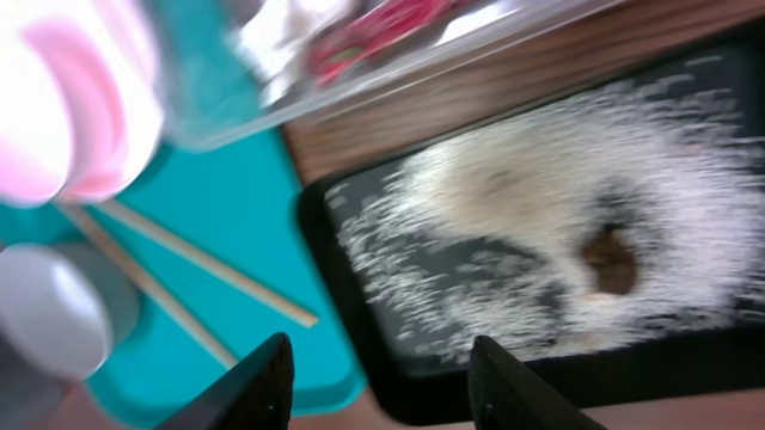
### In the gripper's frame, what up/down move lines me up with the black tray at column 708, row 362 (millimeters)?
110 millimeters down.

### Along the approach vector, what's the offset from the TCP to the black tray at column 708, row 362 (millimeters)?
Approximately 106 millimeters.

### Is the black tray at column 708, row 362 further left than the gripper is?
No.

